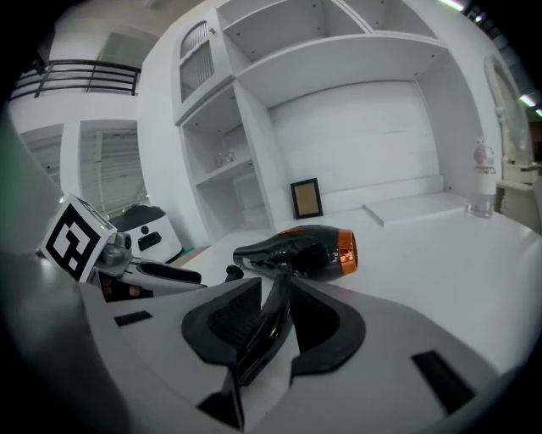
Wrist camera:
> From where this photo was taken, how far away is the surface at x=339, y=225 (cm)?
That's 36.7 centimetres.
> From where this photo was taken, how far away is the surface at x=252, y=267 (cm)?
That's 22.9 centimetres.
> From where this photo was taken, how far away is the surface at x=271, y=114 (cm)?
That's 47.4 centimetres.
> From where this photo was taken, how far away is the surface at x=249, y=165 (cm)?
That's 39.3 centimetres.
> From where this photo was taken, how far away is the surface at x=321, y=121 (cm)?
That's 42.1 centimetres.
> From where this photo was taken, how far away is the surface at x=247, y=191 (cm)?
That's 62.7 centimetres.
